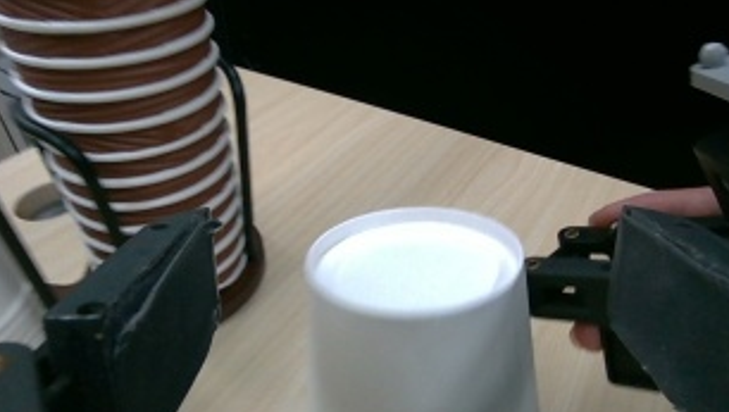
When the spot at x=136, y=284 and the spot at x=351, y=48 are compared by distance to the camera, the closer is the spot at x=136, y=284.
The camera sees the spot at x=103, y=170 at a depth of 0.229 m.
Of the spot at x=279, y=134 and the spot at x=268, y=341, the one with the larger depth is the spot at x=279, y=134.
The spot at x=298, y=172 lies at roughly 0.411 m from the camera.
The spot at x=718, y=325 is at a depth of 0.071 m.
As the crow flies, the spot at x=351, y=48 to the spot at x=298, y=172 is 0.862 m.
